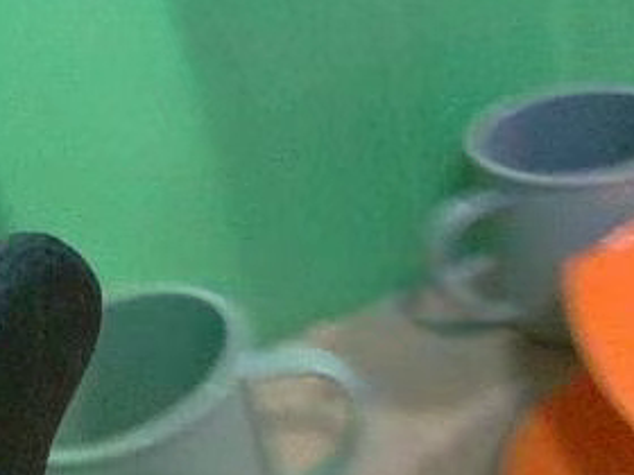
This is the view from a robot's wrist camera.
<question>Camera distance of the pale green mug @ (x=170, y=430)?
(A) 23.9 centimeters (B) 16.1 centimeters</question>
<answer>A</answer>
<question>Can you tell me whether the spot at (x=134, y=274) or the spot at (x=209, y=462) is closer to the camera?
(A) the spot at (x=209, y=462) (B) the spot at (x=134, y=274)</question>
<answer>A</answer>
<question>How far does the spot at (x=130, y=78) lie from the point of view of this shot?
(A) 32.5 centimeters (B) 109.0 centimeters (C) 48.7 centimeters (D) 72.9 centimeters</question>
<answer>A</answer>
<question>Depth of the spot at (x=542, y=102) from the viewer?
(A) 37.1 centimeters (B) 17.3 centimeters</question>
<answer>A</answer>
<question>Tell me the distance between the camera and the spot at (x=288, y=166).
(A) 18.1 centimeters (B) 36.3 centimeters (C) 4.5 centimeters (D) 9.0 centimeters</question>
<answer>B</answer>
